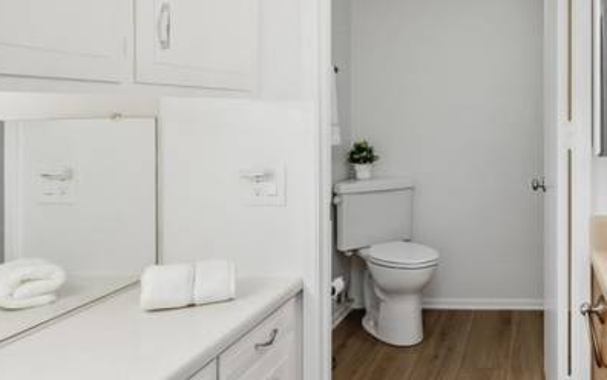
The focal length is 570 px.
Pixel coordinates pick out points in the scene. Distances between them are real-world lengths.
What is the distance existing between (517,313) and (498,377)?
938mm

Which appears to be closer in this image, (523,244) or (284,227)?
(284,227)

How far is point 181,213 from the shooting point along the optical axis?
6.34ft

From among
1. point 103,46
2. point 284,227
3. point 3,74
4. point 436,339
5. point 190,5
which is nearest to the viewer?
point 3,74

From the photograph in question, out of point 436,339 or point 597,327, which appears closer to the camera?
point 597,327

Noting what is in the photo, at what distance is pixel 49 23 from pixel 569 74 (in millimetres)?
1527

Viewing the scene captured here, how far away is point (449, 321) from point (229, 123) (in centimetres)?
235

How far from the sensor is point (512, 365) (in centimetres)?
294

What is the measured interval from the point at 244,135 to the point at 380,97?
207 cm

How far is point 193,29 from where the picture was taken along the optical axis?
150 centimetres

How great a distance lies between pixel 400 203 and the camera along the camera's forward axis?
11.8ft

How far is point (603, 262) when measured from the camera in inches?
61.2

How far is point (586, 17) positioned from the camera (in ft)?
5.19

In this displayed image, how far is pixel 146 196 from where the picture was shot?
6.21ft

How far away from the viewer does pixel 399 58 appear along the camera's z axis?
145 inches

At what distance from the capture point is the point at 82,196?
5.63 feet

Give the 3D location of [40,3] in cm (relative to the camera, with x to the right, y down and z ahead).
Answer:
(-45, -33, 108)

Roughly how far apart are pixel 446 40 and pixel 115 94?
2.75 meters

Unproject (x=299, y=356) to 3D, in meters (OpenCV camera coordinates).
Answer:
(0.01, 0.51, 1.93)

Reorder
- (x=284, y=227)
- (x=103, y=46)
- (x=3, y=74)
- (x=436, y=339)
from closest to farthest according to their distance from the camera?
(x=3, y=74)
(x=103, y=46)
(x=284, y=227)
(x=436, y=339)

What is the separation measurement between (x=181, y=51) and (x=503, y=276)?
2.90 meters

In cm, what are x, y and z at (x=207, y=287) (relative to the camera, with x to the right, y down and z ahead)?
(-23, 24, 162)

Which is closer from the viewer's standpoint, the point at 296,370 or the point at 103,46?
the point at 103,46
